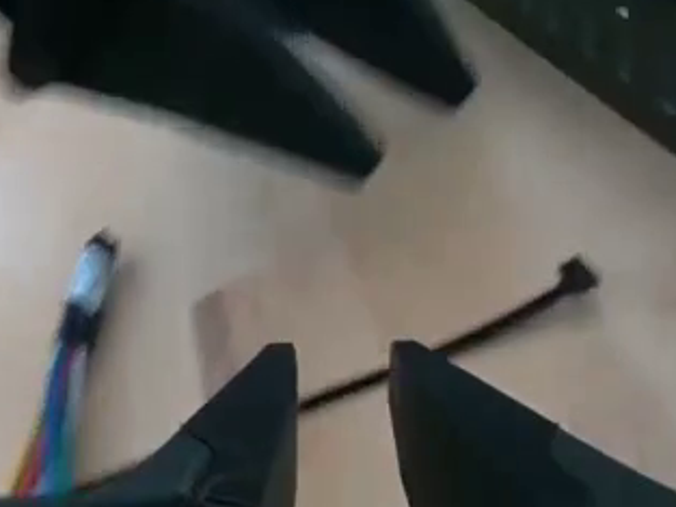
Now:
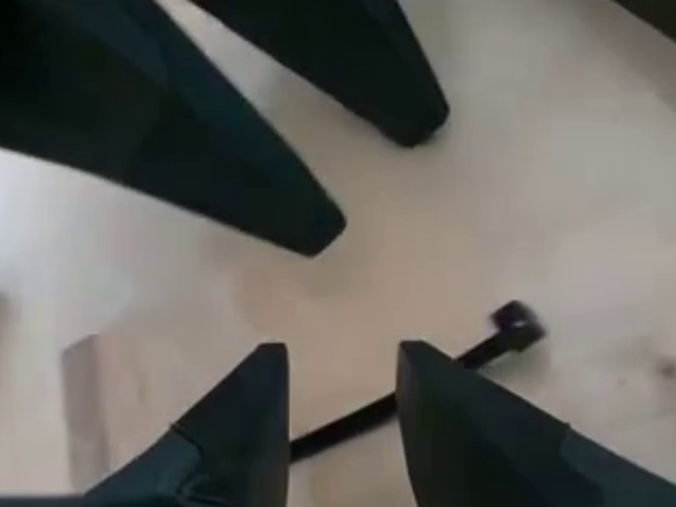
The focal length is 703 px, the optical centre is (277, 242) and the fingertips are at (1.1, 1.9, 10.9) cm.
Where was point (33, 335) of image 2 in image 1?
[169, 290]
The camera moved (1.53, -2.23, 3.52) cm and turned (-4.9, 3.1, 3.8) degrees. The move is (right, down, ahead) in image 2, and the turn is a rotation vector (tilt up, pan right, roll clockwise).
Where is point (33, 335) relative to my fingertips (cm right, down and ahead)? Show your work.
Same point in image 1: (169, 290)
Lens distortion: small
Without the rotation = (169, 290) rotated by (4.9, -3.1, -3.8) degrees = (132, 238)
Disparity in x = 132 - 33 = 99 px
Pixels from centre = 132 - 277 = -145 px
Depth = (focal length × move right - pixels from centre × move ahead) / disparity = (703 × 1.53 - (-145) × 3.52) / 99 = (1075.59 - (-510.4)) / 99 = 1585.99 / 99 = 16.0 cm
Right of the camera = (x - centre x) × depth / focal length = (33 - 277) × 16.0 / 703 = -5.6 cm
Down from the camera = (y - centre y) × depth / focal length = (335 - 242) × 16.0 / 703 = 2.1 cm
From the fingertips = (right, down, depth) - fingertips = (-5.6, 2.1, 16.0) - (1.1, 1.9, 10.9) = (-6.7, 0.2, 5.1) cm
Between the fingers? no
